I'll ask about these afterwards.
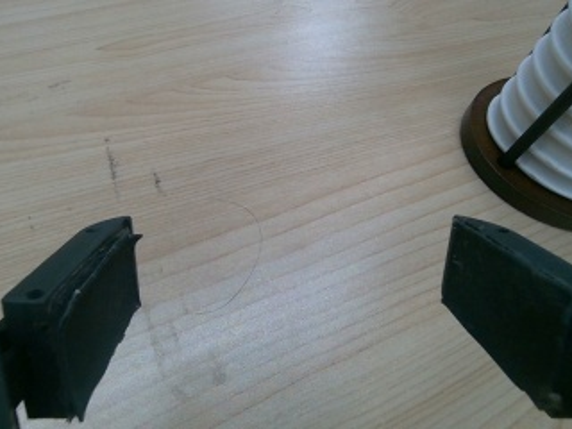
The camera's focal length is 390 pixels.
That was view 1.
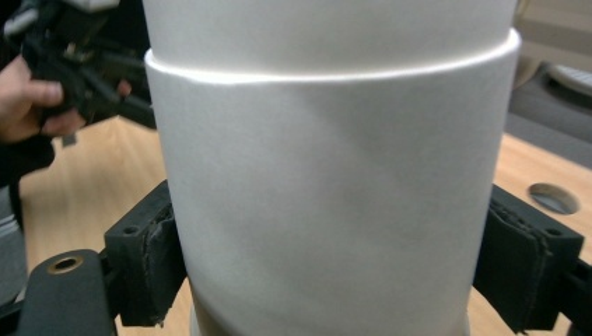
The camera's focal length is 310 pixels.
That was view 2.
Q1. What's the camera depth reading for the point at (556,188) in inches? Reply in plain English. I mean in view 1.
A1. It's 8.1 inches away.

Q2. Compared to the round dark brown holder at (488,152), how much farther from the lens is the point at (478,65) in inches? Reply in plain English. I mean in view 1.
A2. Just about 2.3 inches.

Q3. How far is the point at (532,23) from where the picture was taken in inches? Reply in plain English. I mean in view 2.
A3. The point at (532,23) sits about 48.1 inches away.

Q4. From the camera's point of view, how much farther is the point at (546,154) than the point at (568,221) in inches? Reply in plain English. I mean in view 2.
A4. Something like 3.2 inches.

